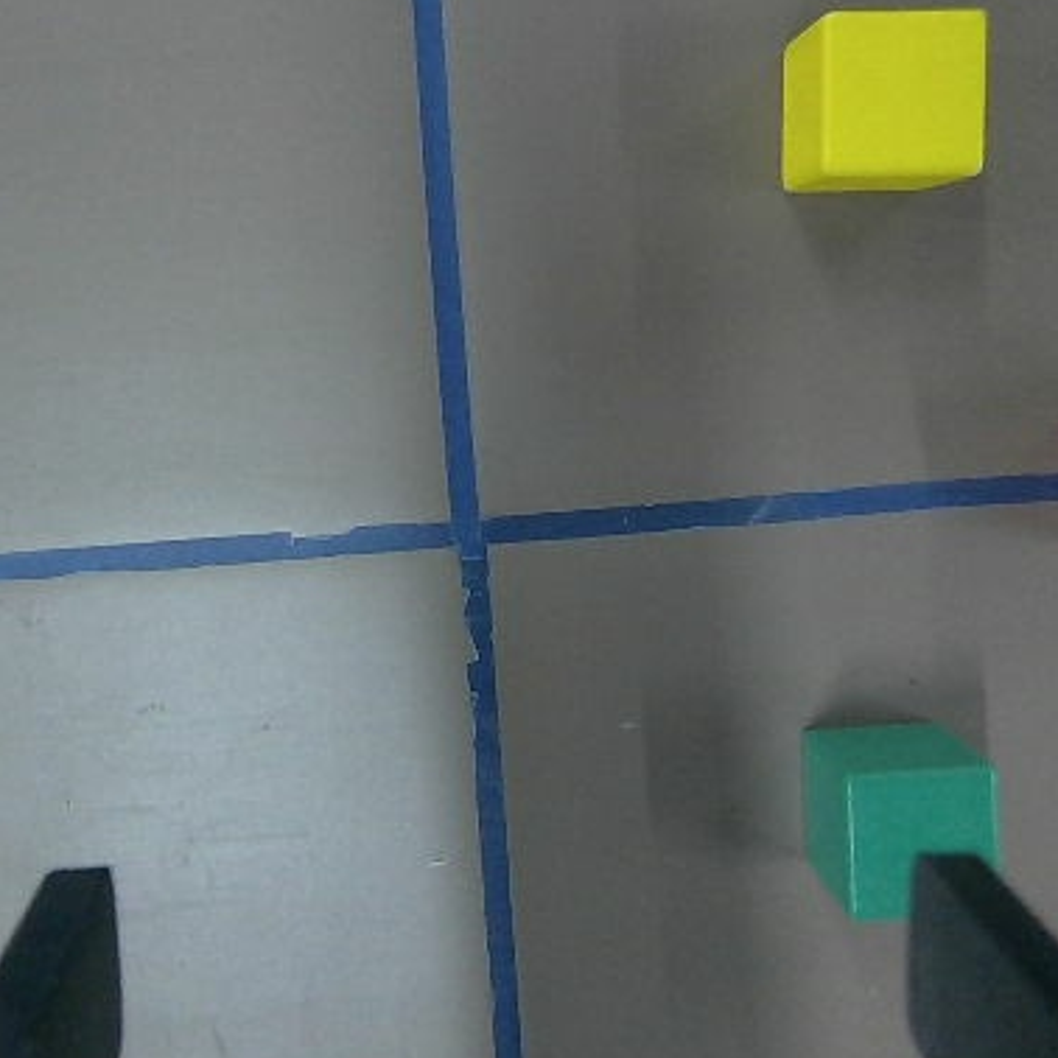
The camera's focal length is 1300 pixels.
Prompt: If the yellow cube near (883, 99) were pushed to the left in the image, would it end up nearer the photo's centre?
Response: yes

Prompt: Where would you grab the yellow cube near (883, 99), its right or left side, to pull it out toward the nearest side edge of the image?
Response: right

